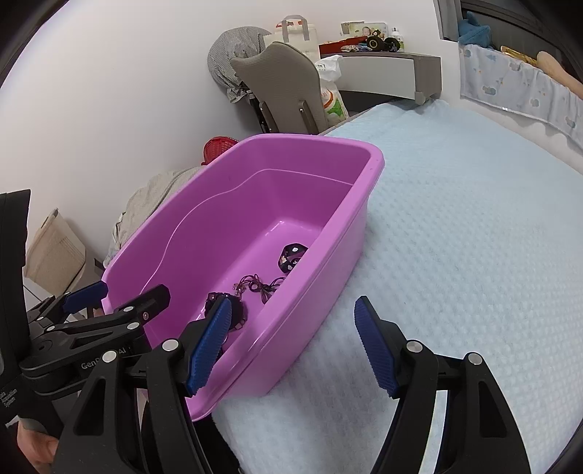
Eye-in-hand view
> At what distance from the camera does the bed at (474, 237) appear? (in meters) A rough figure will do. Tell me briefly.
The depth of the bed at (474, 237) is 0.33 m.
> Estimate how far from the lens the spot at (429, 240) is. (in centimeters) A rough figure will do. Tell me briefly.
The spot at (429, 240) lies at roughly 35 cm from the camera.
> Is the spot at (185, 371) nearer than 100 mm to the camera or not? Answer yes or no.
Yes
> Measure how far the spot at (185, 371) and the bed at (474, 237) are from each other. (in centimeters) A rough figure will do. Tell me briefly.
The distance separating the spot at (185, 371) and the bed at (474, 237) is roughly 47 cm.
